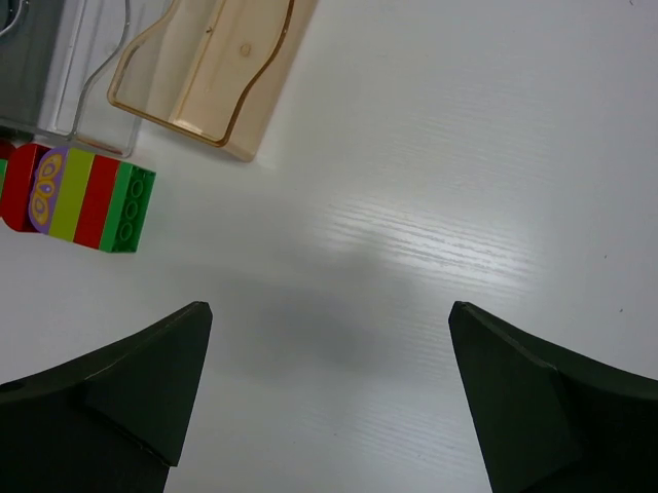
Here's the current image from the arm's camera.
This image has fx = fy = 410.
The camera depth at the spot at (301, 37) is 29 centimetres.
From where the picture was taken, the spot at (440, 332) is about 29 centimetres away.
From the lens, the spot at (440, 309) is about 29 centimetres away.
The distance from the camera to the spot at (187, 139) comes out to 30 centimetres.
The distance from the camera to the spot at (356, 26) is 29 centimetres.
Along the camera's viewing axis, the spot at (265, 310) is 30 centimetres out.
